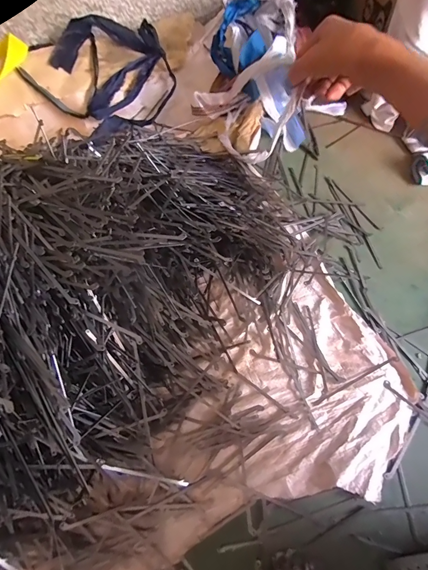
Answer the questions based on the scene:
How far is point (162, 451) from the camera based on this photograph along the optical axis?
1.155 feet

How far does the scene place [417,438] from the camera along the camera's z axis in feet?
1.149

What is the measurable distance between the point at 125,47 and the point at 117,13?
0.131 metres

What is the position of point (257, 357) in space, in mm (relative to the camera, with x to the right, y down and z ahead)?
(54, 91, 395)

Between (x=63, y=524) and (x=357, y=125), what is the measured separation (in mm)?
682

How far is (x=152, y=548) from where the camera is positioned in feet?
1.053

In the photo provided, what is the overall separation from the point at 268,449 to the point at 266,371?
0.085 meters

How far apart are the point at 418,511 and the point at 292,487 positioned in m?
0.129

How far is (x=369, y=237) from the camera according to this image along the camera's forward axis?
0.462 meters

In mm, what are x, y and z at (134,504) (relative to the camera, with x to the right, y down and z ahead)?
(-84, 231, 333)

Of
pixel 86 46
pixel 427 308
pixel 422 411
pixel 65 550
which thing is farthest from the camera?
pixel 86 46

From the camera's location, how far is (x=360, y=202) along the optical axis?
1.595ft

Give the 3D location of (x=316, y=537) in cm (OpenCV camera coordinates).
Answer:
(10.3, 25.4, 31.9)

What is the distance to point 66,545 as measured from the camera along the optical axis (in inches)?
12.31

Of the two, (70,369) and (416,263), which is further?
(416,263)

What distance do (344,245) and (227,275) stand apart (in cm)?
17.8

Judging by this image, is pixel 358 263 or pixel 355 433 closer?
pixel 355 433

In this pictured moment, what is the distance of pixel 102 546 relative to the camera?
0.322m

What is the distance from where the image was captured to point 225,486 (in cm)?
34.0

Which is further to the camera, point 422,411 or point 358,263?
point 358,263

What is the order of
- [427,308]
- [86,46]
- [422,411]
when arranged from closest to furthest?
1. [422,411]
2. [427,308]
3. [86,46]

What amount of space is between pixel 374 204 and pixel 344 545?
430 millimetres

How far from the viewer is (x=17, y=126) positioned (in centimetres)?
56.4
